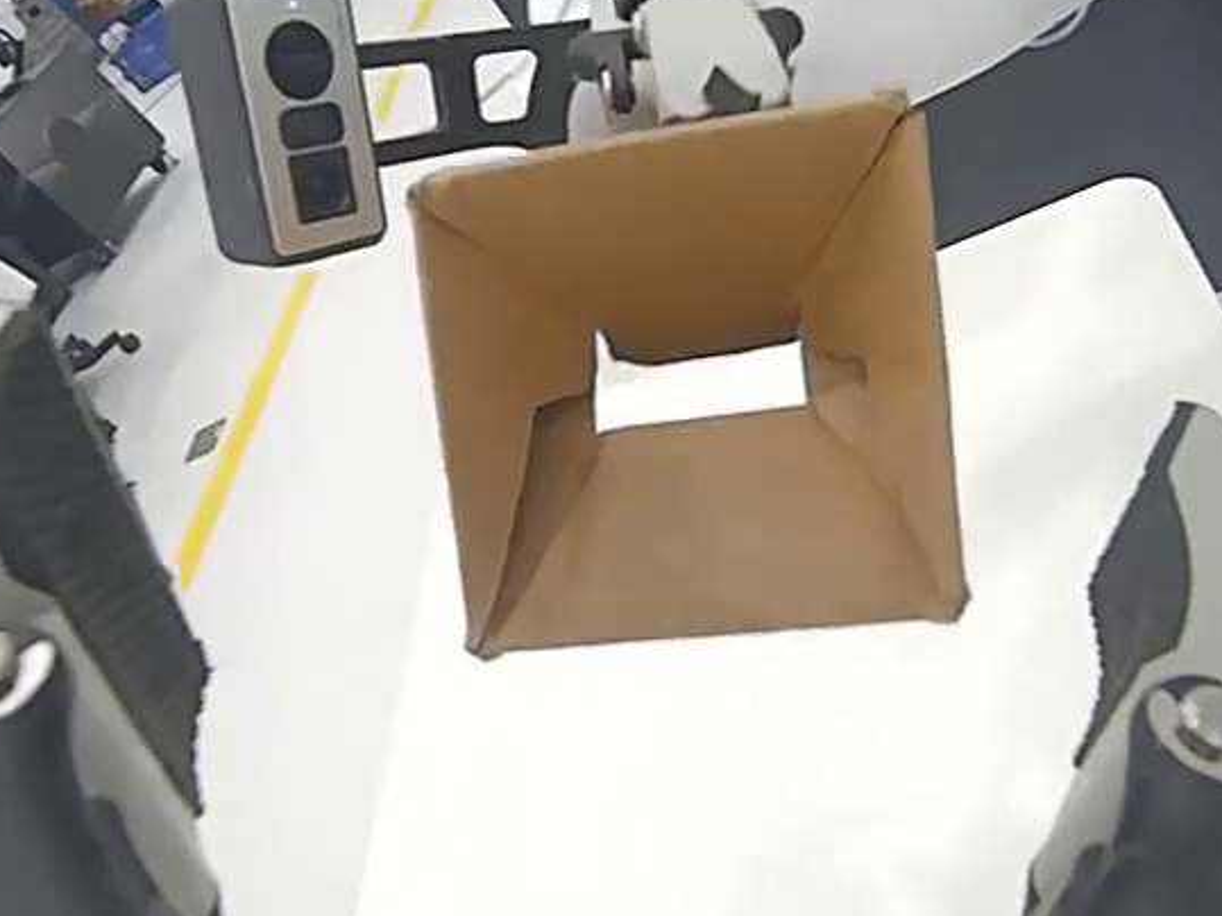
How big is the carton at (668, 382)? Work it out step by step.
Physical size ≈ 7.8 cm
Opposite edges: (435, 406), (945, 355)
Size in pixels = √((945 − 435)² + (406 − 355)²) = 513 px
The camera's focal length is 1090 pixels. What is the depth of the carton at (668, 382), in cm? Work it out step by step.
Depth = focal length × physical size / size in pixels = 1090 × 7.8 / 513 = 16.6 cm
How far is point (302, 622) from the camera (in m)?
2.027
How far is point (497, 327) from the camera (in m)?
0.179
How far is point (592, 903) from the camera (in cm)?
58.6
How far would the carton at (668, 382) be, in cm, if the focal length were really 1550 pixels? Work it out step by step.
Depth = focal length × physical size / size in pixels = 1550 × 7.8 / 513 = 23.6 cm
